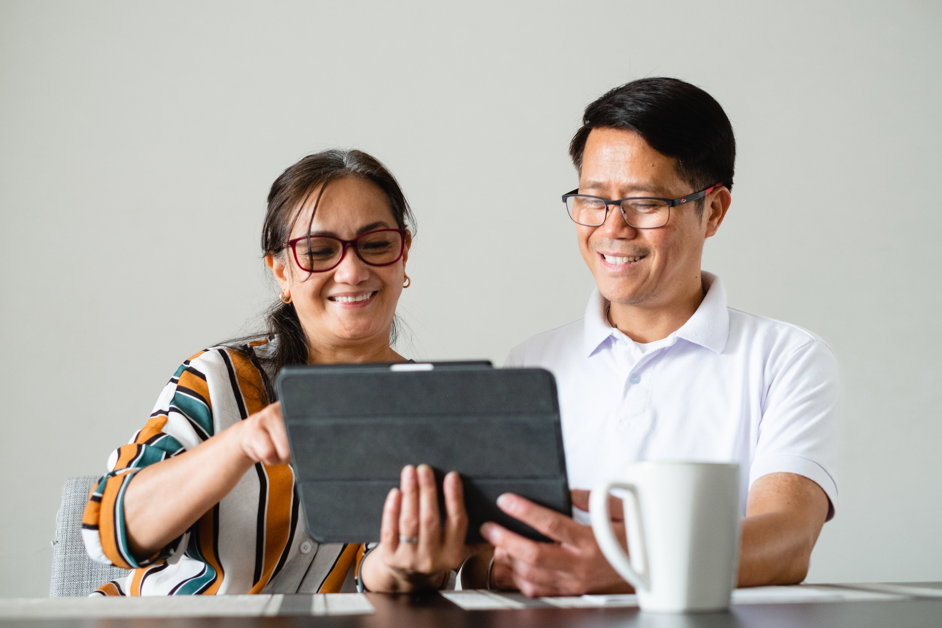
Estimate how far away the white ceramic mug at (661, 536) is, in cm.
70.8
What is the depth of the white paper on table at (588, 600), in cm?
82.8
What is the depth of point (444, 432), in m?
0.809
